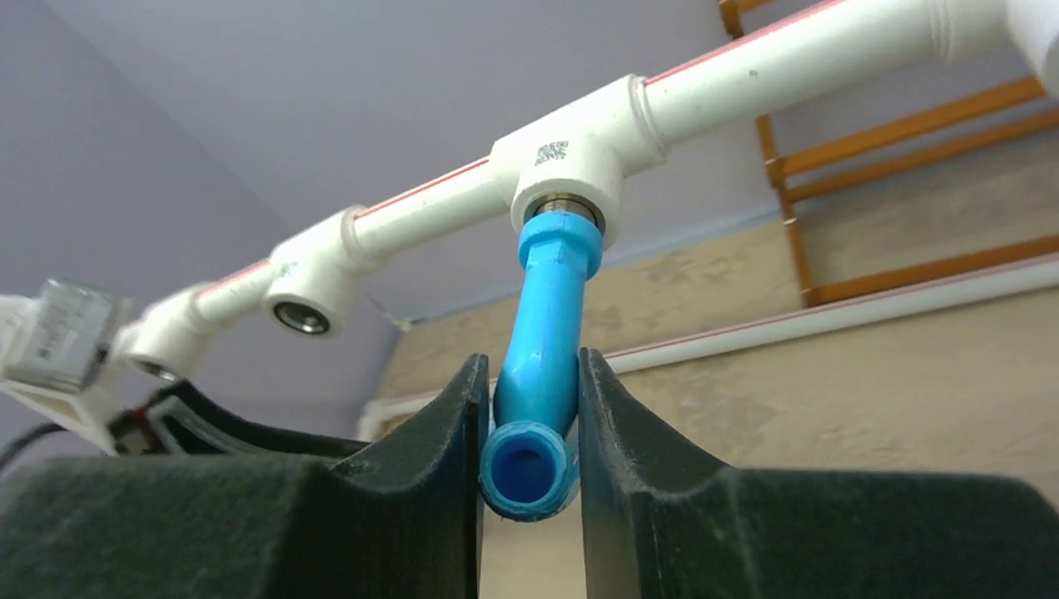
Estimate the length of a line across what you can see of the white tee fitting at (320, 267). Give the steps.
True size: about 6.9 cm
Opposite edges: (285, 326), (357, 206)
Size in the image = sqrt((357 - 285)^2 + (326 - 206)^2) = 140 px
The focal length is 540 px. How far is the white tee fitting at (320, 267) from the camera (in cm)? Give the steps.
Depth = focal length * true size / size in the image = 540 * 6.9 / 140 = 26.6 cm
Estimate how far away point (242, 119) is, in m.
0.72
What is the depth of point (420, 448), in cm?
8.2
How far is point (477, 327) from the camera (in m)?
0.86
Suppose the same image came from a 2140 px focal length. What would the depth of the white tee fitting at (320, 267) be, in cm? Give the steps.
Depth = focal length * true size / size in the image = 2140 * 6.9 / 140 = 105.5 cm
